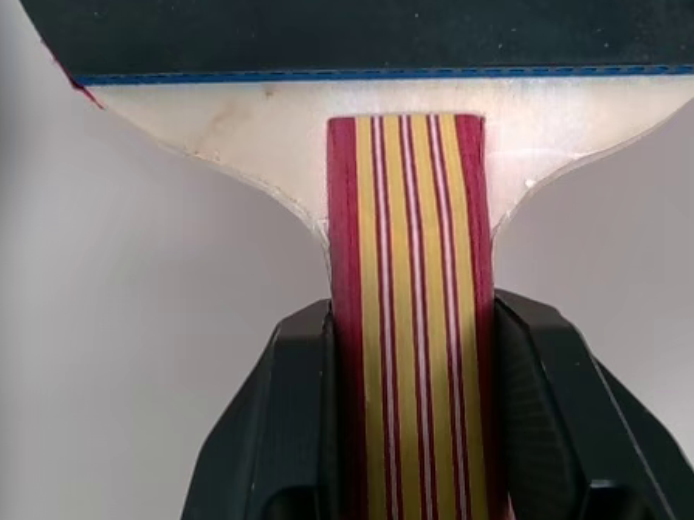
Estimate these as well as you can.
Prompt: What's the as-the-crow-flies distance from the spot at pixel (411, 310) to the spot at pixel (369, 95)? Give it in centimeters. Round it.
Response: 4 centimeters

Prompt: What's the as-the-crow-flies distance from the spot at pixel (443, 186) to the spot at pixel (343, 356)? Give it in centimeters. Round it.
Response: 3 centimeters

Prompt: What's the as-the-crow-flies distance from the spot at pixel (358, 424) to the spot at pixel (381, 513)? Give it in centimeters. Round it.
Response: 1 centimeter

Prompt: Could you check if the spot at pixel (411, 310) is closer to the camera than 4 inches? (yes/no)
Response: Yes

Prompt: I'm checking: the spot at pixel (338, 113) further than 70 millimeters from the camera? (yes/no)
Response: Yes

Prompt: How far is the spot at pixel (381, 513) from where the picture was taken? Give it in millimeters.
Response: 80 millimeters

